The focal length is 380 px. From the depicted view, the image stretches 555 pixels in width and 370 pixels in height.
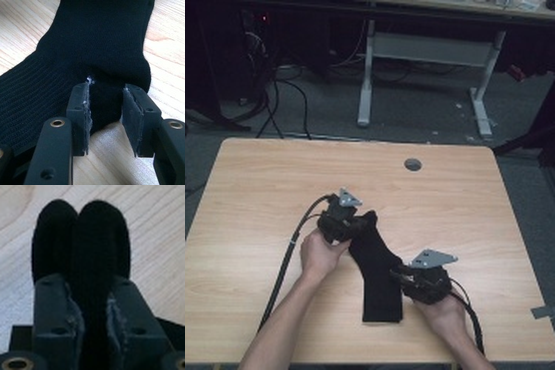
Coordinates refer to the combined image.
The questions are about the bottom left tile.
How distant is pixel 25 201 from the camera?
190mm

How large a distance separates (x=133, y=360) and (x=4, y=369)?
2.6 centimetres

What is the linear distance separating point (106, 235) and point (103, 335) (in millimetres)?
28

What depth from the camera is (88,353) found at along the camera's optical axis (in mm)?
88

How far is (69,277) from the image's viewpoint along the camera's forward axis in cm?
9.9

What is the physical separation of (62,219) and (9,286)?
6.5 cm

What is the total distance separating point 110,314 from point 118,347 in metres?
0.012

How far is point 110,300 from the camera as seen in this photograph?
3.67 inches

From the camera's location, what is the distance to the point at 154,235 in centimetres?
19.3

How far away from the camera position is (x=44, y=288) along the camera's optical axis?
96 millimetres

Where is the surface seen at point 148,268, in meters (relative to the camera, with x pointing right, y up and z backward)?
(0.025, 0.004, -0.182)

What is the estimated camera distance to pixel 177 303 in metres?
0.175

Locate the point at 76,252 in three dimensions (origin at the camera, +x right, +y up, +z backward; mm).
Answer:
(-4, 6, -99)

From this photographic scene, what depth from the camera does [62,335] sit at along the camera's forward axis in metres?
0.076

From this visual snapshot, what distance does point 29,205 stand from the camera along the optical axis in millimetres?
189

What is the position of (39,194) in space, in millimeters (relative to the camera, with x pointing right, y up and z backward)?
(-27, 42, -194)
